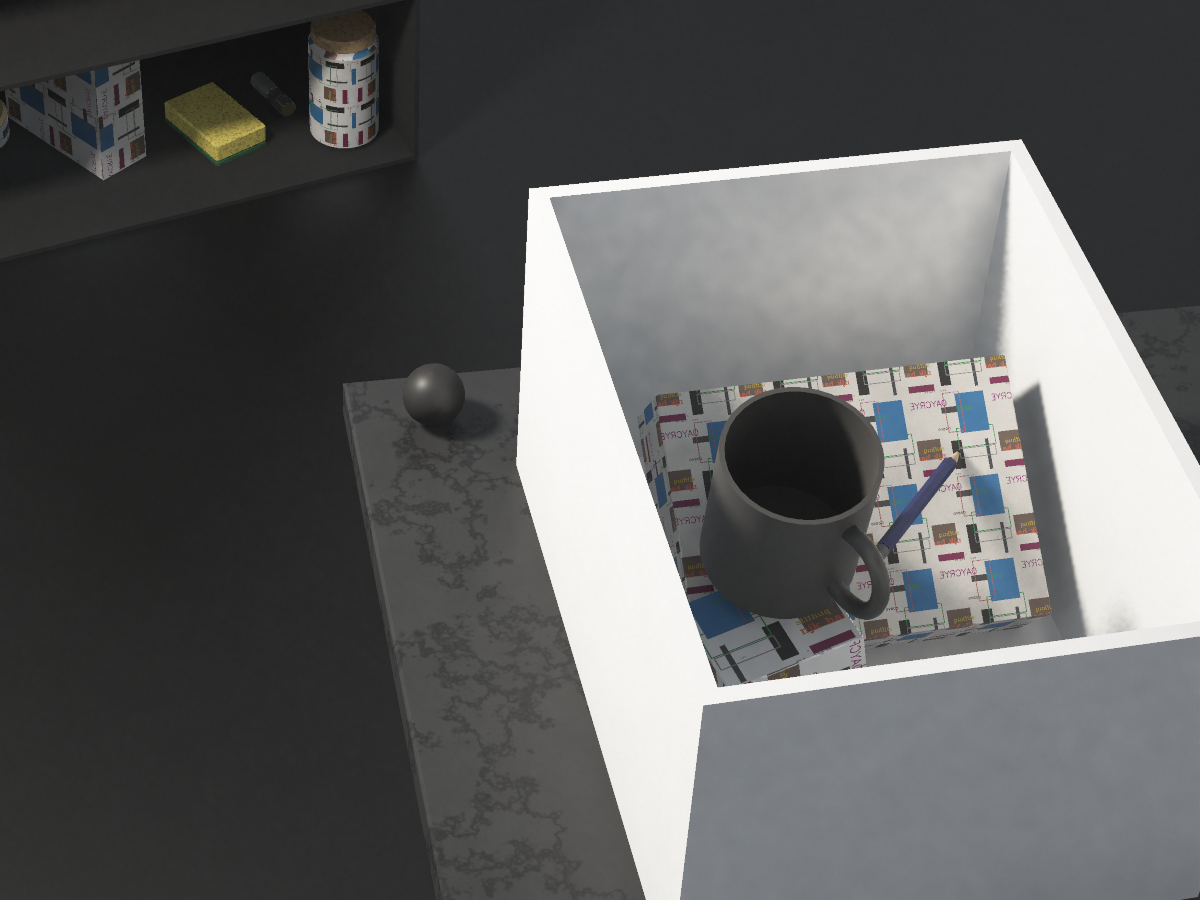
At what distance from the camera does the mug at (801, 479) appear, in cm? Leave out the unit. 159
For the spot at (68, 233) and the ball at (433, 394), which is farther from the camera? spot at (68, 233)
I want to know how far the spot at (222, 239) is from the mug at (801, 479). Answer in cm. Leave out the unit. 140
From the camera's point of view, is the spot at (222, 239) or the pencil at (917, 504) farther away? spot at (222, 239)
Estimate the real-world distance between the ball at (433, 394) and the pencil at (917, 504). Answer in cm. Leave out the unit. 34
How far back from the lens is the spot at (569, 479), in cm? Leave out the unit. 160
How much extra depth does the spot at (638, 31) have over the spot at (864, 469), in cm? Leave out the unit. 165
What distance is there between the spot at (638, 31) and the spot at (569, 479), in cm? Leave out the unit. 166
